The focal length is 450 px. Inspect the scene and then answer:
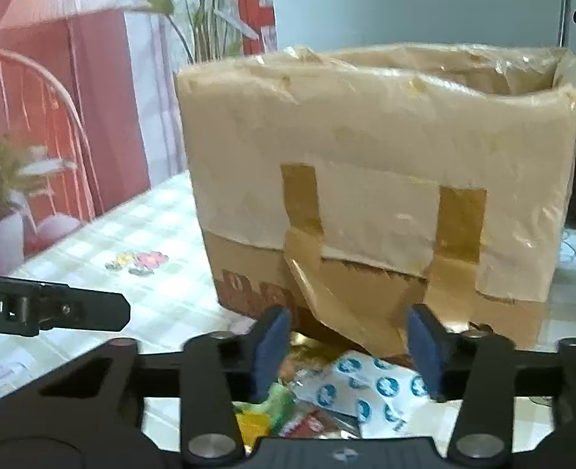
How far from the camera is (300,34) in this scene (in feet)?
3.92

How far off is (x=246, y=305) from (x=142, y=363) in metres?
0.33

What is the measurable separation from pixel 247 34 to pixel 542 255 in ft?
2.63

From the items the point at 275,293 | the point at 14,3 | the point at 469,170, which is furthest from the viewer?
the point at 14,3

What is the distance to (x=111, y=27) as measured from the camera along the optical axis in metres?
0.64

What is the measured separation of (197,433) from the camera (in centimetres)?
6.4

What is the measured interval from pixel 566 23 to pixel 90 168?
162.6cm

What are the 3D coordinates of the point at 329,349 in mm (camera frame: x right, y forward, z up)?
(32, 364, -93)

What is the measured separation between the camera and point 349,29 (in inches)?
48.28

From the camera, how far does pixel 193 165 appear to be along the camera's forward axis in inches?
14.41

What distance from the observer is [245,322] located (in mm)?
418

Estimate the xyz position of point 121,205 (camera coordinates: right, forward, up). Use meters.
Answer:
(-0.268, 0.701, 0.042)

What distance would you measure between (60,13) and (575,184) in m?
1.43

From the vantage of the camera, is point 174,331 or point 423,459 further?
point 174,331

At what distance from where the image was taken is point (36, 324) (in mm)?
161

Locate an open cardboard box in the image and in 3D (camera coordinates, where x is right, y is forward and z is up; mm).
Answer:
(380,163), at (54, 266, 42)

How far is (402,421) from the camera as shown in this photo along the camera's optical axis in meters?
0.28

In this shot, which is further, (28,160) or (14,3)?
(28,160)
